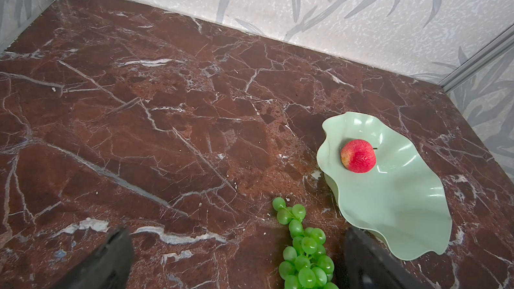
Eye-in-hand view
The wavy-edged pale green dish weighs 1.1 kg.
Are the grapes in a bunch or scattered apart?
In a bunch
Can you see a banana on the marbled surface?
No, there isn't one.
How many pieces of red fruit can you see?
There is one piece of red fruit.
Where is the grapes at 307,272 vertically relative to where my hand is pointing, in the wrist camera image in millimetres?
In the gripper frame, the vertical correction needed to align with the grapes at 307,272 is 168 millimetres down.
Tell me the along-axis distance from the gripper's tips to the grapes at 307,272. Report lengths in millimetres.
The forward offset of the grapes at 307,272 from the gripper's fingertips along the gripper's axis is 83 millimetres.
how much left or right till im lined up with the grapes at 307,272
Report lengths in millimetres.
For the fingers to line up with the grapes at 307,272, the hand should shift 81 millimetres right.
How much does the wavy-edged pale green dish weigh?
1.1 kg
